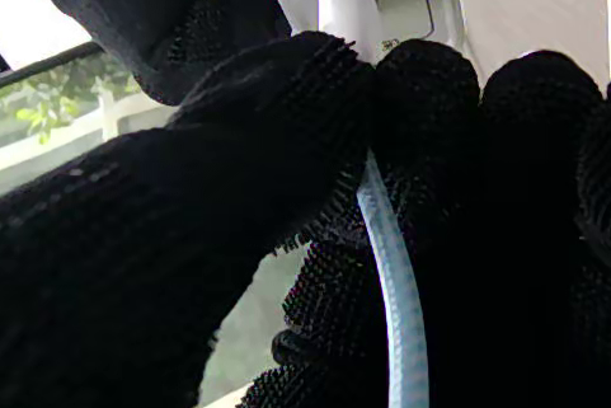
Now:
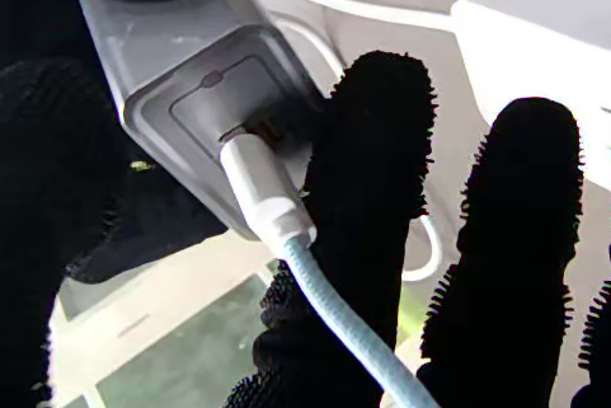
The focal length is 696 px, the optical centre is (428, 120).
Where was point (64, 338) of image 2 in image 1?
hidden
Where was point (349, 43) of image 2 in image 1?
out of view
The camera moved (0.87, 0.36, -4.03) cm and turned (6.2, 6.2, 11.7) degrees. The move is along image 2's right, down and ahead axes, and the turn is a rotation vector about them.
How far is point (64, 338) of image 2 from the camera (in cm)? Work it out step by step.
In image 1: hidden, so can't triangulate
Estimated depth ≈ 69.6 cm
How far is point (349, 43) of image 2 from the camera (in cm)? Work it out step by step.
In image 1: out of view, so can't triangulate
Estimated depth ≈ 39.7 cm
